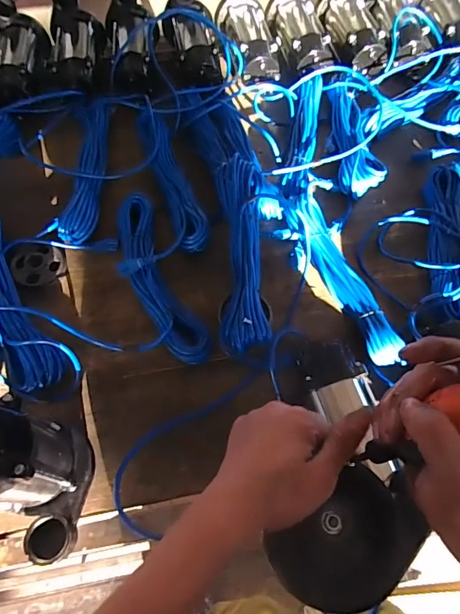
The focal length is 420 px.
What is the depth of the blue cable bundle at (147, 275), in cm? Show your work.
Opposite edges: (121, 203), (193, 365)
Actual size ≈ 30.1 cm
Size in the image = √((193 − 121)² + (365 − 203)²) = 177 px
Depth = focal length × actual size / size in the image = 420 × 30.1 / 177 = 71.4 cm
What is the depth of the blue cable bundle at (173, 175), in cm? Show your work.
Opposite edges: (146, 110), (198, 252)
Actual size ≈ 29.2 cm
Size in the image = √((198 − 146)² + (252 − 110)²) = 151 px
Depth = focal length × actual size / size in the image = 420 × 29.2 / 151 = 81.2 cm
